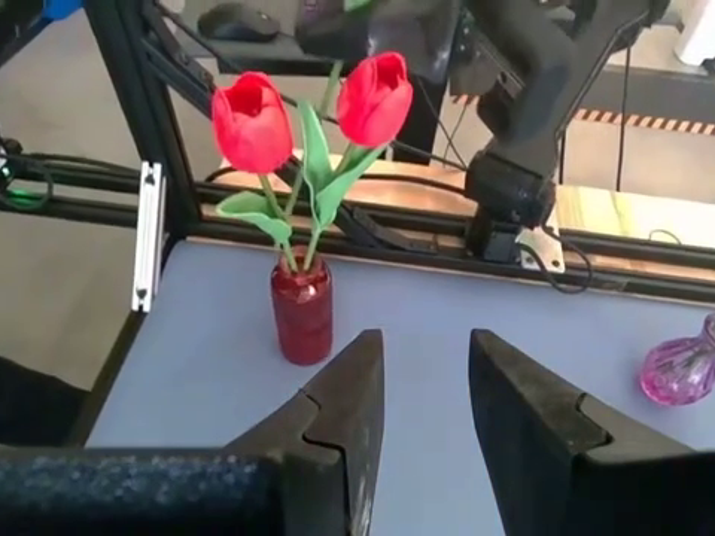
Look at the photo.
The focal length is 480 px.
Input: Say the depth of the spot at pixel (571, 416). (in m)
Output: 0.07
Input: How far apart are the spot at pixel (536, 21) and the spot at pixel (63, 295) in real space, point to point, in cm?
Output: 167
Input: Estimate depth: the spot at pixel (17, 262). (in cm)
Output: 162
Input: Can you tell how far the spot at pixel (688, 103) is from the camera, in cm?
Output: 231
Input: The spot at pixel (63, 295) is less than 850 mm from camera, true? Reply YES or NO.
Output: NO
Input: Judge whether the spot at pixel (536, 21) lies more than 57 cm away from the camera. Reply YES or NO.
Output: NO
